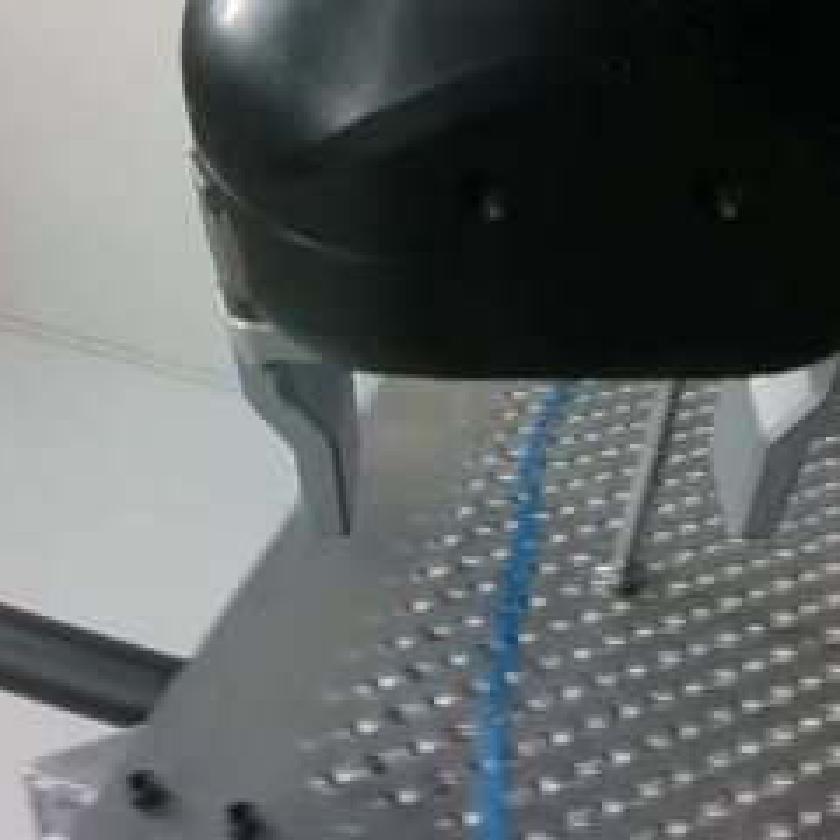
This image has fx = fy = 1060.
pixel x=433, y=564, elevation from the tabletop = 0.0 inches.
